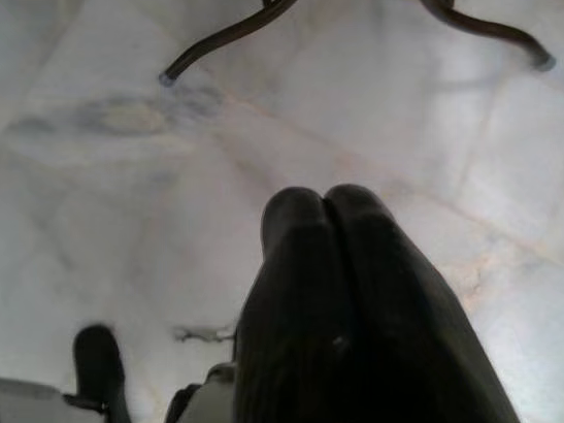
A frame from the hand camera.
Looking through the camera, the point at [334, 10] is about 27.6 inches away.
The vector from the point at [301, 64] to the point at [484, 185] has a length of 13.9 inches.
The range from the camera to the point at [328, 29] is 27.5 inches.
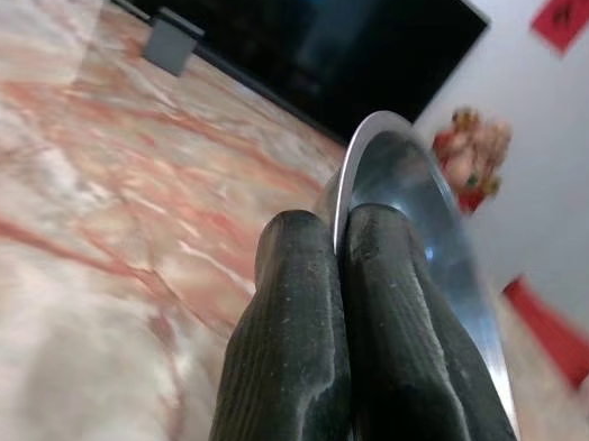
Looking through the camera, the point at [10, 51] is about 16.8 inches away.
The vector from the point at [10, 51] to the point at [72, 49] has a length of 4.3 inches.
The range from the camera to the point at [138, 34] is 30.1 inches.
